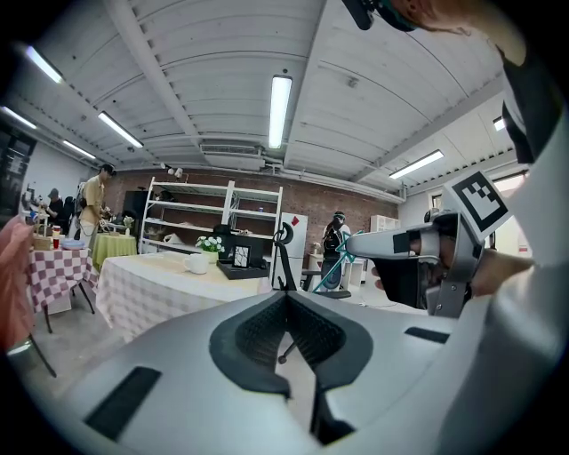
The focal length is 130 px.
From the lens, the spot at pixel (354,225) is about 11 ft away.
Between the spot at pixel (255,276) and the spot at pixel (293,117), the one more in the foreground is the spot at pixel (255,276).
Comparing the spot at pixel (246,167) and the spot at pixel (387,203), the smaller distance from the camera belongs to the spot at pixel (246,167).
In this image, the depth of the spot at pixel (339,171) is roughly 10 ft.
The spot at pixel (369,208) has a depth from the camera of 11 ft.
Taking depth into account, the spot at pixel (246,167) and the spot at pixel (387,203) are 14 ft apart.
